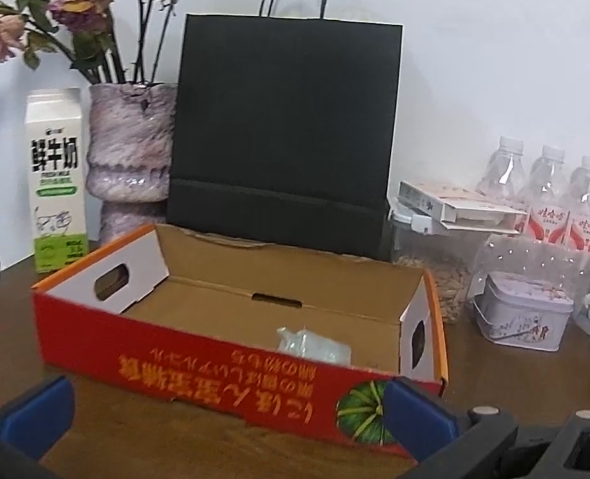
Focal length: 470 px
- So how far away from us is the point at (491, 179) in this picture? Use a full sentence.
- The point at (491, 179) appears at a camera distance of 0.57m.
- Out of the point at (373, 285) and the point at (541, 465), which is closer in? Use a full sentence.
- Between the point at (373, 285) and the point at (541, 465), the one that comes first in depth is the point at (541, 465).
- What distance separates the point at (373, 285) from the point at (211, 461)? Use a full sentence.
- The direct distance between the point at (373, 285) and the point at (211, 461) works out to 0.28m.
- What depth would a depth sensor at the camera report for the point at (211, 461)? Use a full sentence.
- The scene depth at the point at (211, 461) is 0.29m.
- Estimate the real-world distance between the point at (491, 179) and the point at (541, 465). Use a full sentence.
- Measured in 3D, the distance from the point at (491, 179) to the point at (541, 465) is 0.56m.
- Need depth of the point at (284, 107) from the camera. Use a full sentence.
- Measured from the camera, the point at (284, 107) is 0.51m away.
